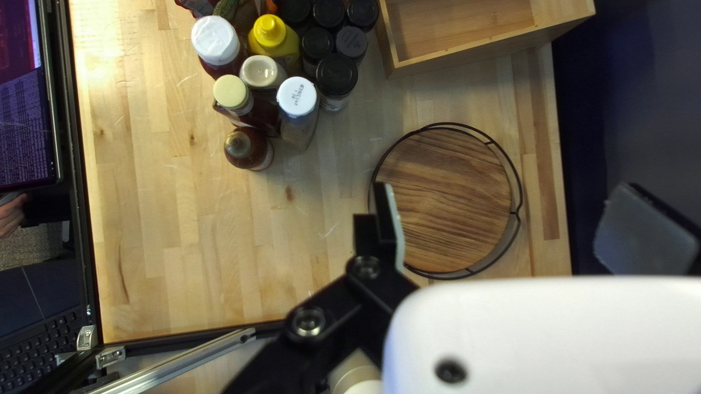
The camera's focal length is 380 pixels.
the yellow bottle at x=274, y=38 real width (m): 0.044
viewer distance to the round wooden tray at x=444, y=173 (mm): 608
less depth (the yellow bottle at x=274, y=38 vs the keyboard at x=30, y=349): yellow bottle
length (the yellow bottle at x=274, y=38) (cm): 7.1
